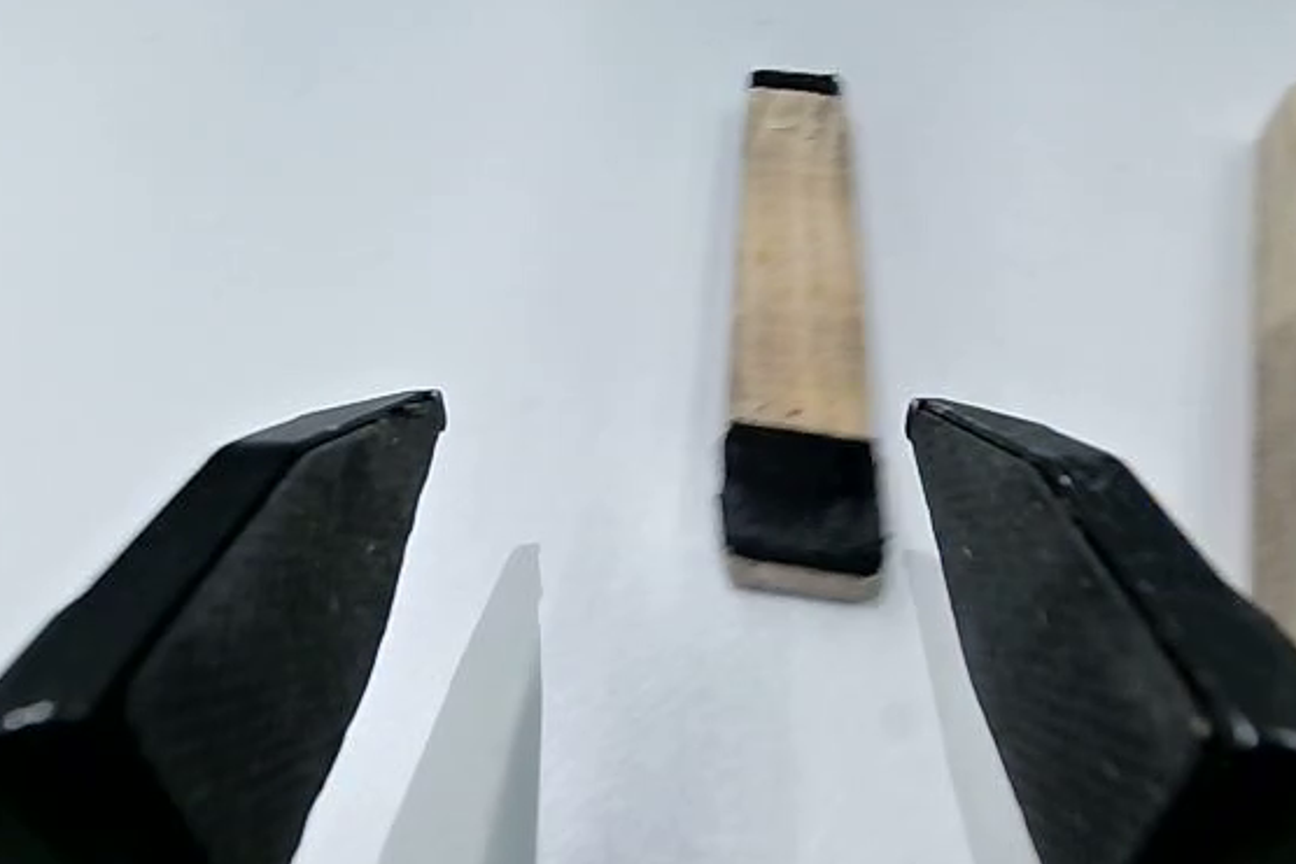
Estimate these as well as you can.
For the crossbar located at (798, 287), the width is 2.3 centimeters.
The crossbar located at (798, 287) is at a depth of 12.6 centimeters.
